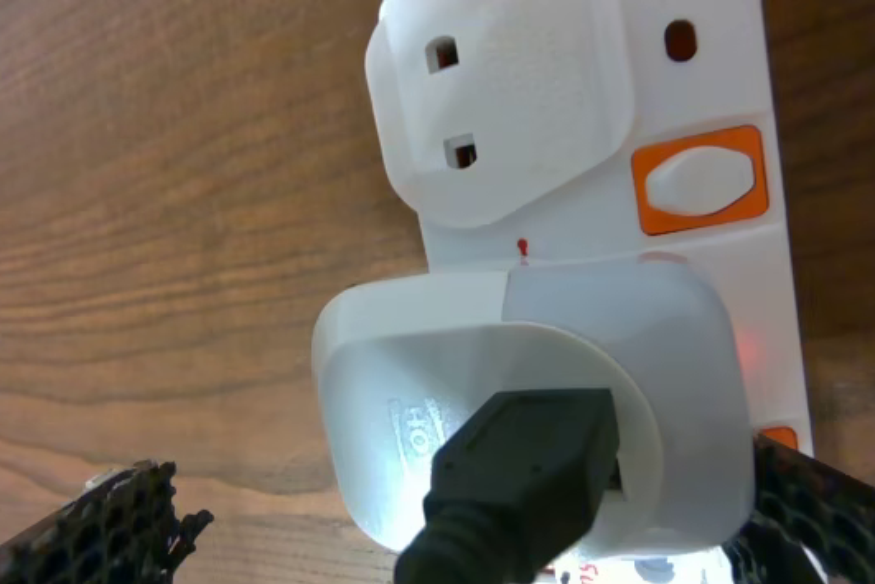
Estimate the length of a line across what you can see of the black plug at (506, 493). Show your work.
True size: about 1.6 cm
Opposite edges: (433, 467), (591, 524)
Size in the image = sqrt((591 - 433)^2 + (524 - 467)^2) = 168 px
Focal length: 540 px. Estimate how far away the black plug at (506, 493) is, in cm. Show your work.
Distance = focal length * true size / size in the image = 540 * 1.6 / 168 = 5.1 cm
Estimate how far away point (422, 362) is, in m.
0.08
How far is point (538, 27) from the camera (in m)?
0.09
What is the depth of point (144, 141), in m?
0.17
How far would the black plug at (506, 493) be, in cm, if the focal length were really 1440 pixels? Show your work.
Distance = focal length * true size / size in the image = 1440 * 1.6 / 168 = 13.7 cm
